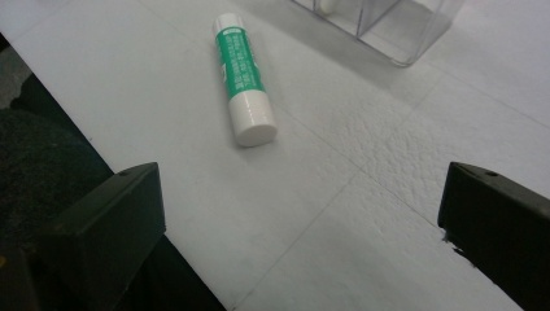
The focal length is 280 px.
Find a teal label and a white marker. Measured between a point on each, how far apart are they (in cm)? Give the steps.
Teal label: pixel (239, 68), depth ≈ 17.9 cm
White marker: pixel (254, 127), depth ≈ 16.3 cm
Offset in the image plane ≈ 4.1 cm
Depth offset = 17.9 − 16.3 = 1.6 cm
Total distance = √(offset in the image plane² + depth offset²) = √(4.1² + 1.6²) = 4.4 cm
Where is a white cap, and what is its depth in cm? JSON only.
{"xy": [227, 20], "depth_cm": 19.7}
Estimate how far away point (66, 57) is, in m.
0.237
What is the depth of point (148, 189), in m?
0.080
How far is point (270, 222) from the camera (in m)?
0.165
